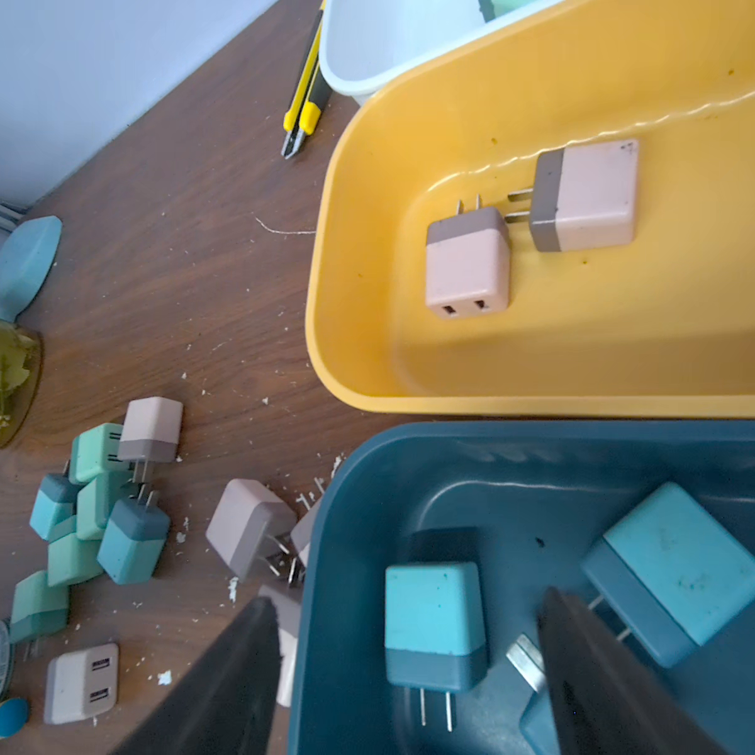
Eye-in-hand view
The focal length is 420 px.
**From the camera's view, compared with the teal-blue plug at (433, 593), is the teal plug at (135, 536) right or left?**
Left

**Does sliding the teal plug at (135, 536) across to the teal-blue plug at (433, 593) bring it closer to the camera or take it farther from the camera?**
Closer

